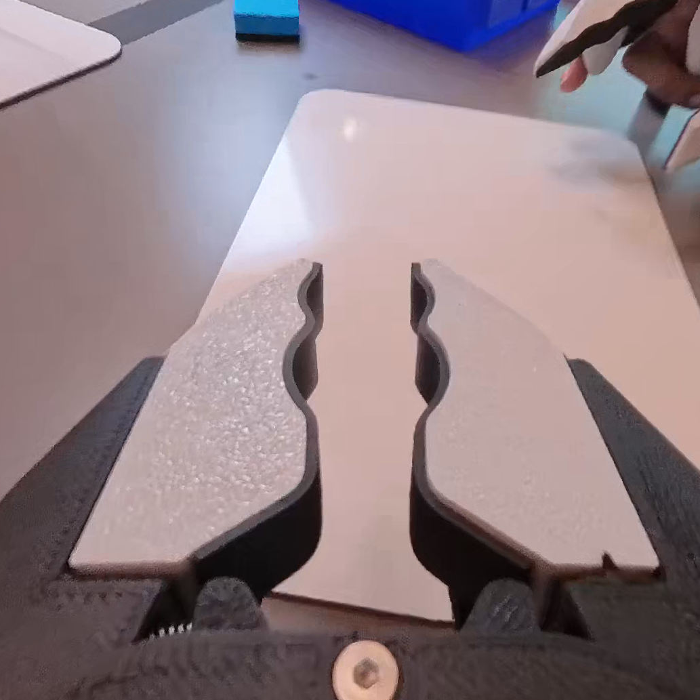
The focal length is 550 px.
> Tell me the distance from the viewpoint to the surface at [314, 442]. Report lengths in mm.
80mm.
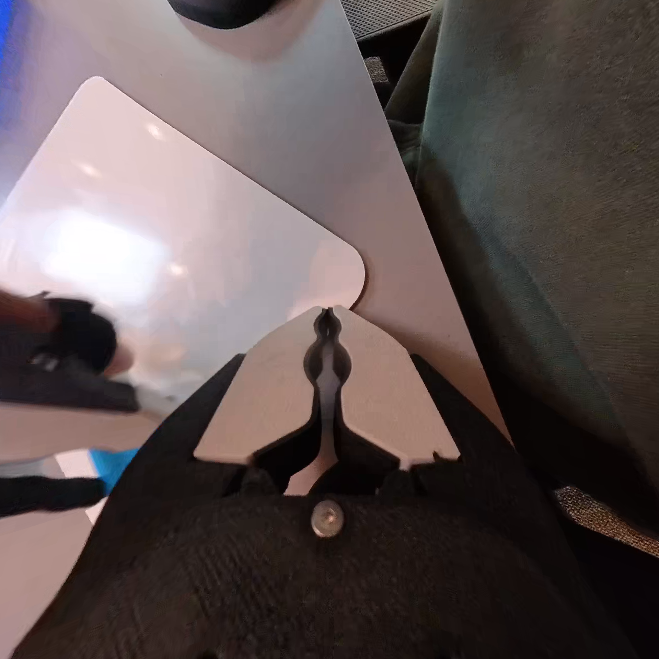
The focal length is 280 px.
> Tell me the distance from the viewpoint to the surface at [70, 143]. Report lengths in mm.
238mm.
